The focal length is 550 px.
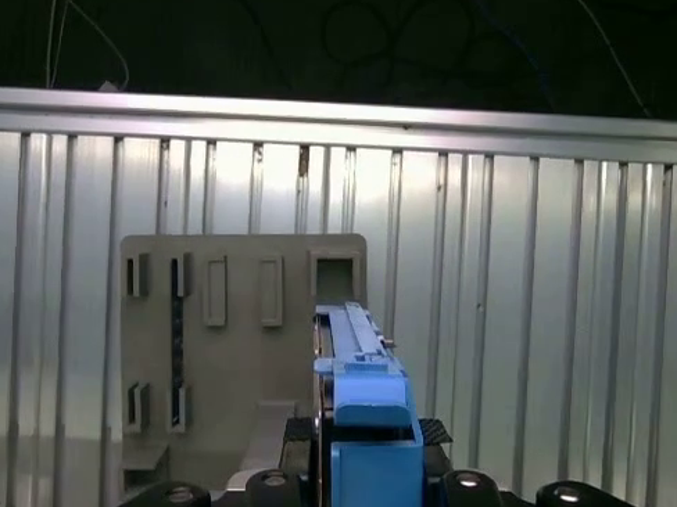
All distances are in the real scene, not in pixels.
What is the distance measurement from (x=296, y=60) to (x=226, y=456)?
1.027 m

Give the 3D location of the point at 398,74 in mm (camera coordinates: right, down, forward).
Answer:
(142, -425, 1288)

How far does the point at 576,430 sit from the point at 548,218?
187 millimetres

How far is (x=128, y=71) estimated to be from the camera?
1.271 metres

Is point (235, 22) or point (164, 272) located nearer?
point (164, 272)

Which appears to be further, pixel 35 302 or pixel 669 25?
pixel 669 25

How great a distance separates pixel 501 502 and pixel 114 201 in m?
0.433

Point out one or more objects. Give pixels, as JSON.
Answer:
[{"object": "disk", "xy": [355, 351]}]

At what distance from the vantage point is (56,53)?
4.147 ft

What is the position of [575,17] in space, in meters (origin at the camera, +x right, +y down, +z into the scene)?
(0.564, -0.564, 1.294)

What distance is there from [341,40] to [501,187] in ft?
3.046

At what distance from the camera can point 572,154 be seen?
0.474 m

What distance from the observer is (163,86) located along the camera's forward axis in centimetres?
127.5

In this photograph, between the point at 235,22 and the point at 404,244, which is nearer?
the point at 404,244

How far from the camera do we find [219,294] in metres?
0.454

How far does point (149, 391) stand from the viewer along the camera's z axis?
458mm

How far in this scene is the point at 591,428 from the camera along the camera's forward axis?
0.488 m

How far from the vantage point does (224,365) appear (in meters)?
0.462
